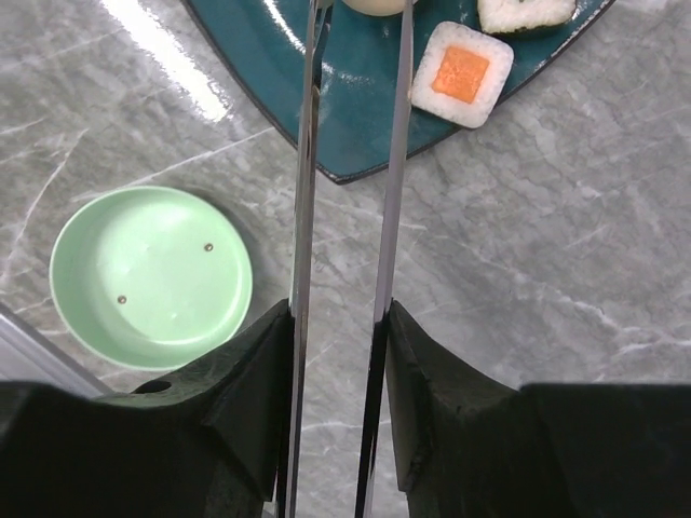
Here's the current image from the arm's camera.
Could you check which is nearer to the camera, the spot at (427, 319) or the spot at (392, 130)?
Answer:
The spot at (392, 130), I think.
What depth would a depth sensor at the camera report for the spot at (370, 73)?
Answer:
About 8.6 inches from the camera.
The spot at (581, 103) — depth?
Answer:
9.2 inches.
How far off is the spot at (533, 57) from whoever took this picture?
Answer:
The spot at (533, 57) sits about 8.2 inches away.
Estimate the real-world distance between the spot at (392, 130) and the spot at (370, 73).
Answer:
About 1.2 inches.
From where this photo was taken, how far away is the spot at (204, 42)?
Answer:
I'd estimate 9.1 inches.
